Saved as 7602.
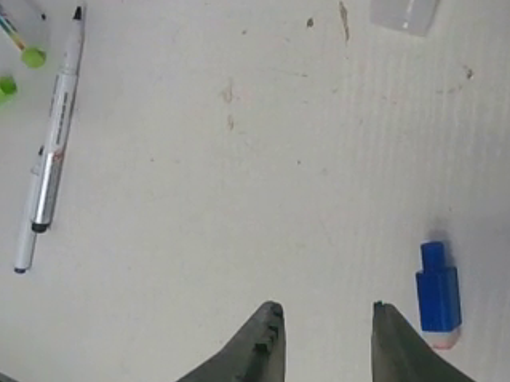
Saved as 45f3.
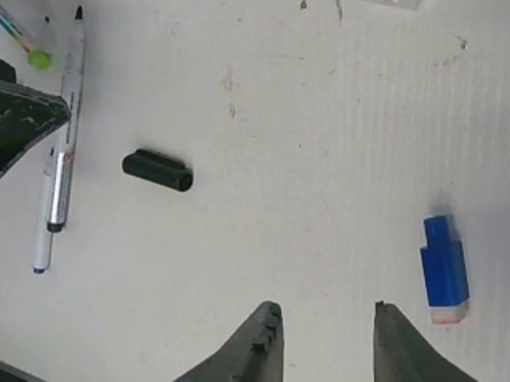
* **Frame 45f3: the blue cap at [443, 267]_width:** 1.7 cm.
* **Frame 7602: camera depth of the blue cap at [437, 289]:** 23.1 cm.
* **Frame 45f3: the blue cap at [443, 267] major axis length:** 4.1 cm.
